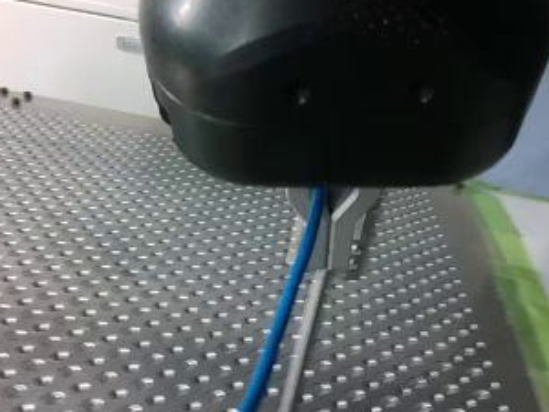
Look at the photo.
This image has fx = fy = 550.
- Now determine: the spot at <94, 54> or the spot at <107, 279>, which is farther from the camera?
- The spot at <94, 54>.
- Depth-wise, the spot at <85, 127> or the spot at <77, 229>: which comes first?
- The spot at <77, 229> is nearer.
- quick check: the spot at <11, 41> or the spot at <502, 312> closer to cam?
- That's the spot at <502, 312>.
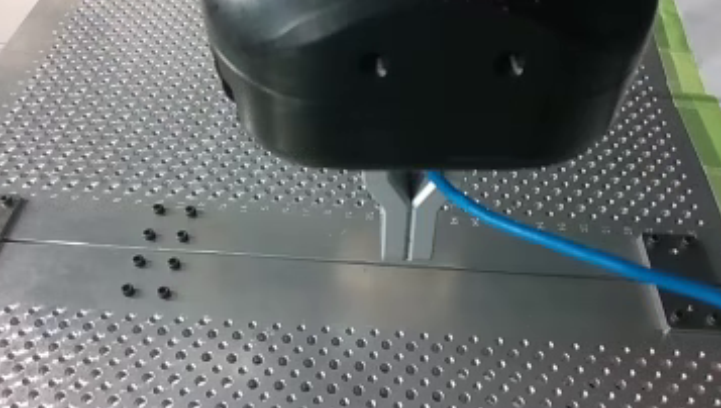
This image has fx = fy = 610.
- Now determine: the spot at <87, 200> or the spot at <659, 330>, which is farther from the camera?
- The spot at <87, 200>.
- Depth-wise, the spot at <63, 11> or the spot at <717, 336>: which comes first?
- The spot at <717, 336> is nearer.
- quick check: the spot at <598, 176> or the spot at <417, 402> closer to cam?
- That's the spot at <417, 402>.
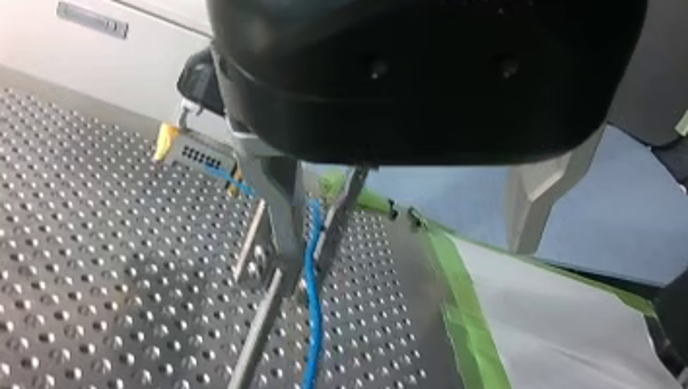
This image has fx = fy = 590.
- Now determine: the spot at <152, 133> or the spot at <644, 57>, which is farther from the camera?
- The spot at <644, 57>.
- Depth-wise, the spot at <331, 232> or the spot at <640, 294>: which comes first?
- The spot at <331, 232> is nearer.
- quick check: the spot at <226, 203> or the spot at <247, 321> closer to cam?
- That's the spot at <247, 321>.
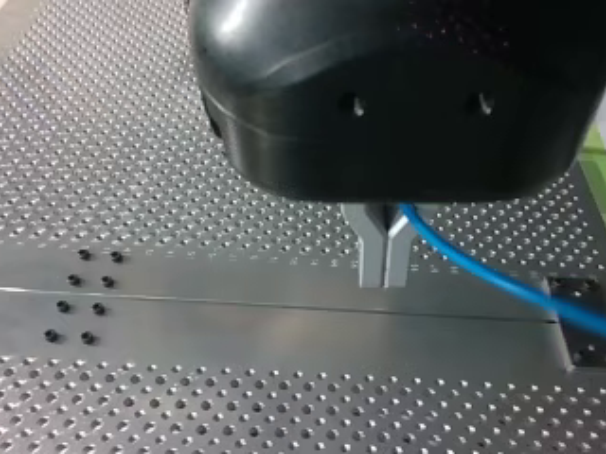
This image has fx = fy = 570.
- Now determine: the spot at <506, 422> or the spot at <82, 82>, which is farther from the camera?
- The spot at <82, 82>.
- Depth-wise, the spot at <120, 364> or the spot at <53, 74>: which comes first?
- The spot at <120, 364> is nearer.
